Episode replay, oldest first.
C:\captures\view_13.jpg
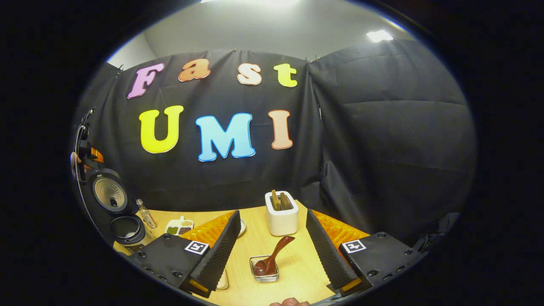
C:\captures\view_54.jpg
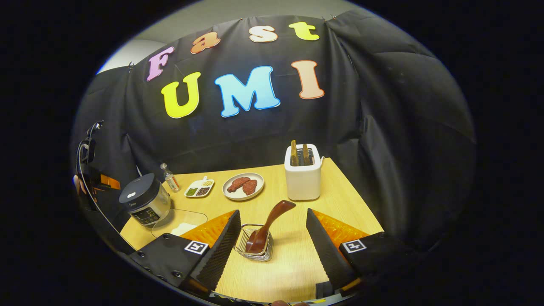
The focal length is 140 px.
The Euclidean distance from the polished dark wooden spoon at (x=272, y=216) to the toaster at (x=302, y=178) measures 0.20 m.
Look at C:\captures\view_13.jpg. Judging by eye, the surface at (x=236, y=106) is 0.84 m from the camera.
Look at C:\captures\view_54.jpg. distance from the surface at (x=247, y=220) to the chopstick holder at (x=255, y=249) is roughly 0.20 m
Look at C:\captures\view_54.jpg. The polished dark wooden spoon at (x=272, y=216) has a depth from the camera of 0.27 m.
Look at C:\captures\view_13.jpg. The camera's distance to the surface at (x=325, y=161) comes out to 1.05 m.
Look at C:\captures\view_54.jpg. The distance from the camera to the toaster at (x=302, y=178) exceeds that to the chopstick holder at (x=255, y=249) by 0.20 m.
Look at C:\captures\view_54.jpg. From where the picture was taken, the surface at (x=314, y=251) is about 0.26 m away.
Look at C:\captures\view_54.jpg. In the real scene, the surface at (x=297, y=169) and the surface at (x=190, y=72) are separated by 0.96 m, point to point.
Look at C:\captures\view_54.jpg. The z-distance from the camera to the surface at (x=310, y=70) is 0.69 m.
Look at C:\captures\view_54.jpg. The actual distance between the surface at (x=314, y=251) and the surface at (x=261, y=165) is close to 0.70 m.
